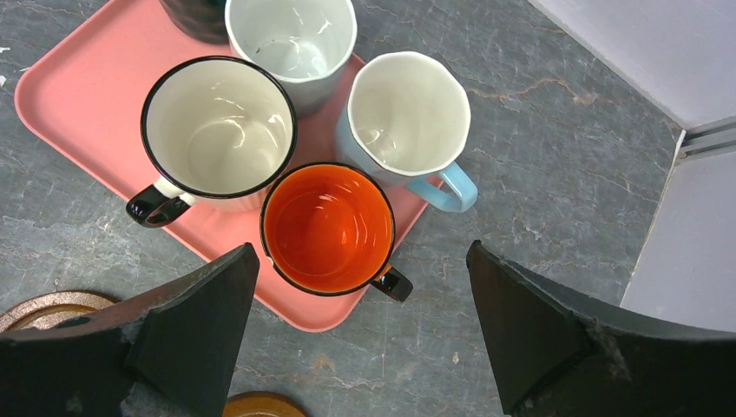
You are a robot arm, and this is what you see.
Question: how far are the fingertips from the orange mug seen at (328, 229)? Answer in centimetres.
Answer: about 18.0 cm

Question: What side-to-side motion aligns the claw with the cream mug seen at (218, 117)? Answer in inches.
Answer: left 4.7 in

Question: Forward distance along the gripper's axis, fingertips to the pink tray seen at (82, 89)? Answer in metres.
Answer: about 0.177 m

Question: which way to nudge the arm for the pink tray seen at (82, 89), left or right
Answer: left

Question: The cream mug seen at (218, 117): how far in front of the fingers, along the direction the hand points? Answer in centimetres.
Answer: about 16.8 cm

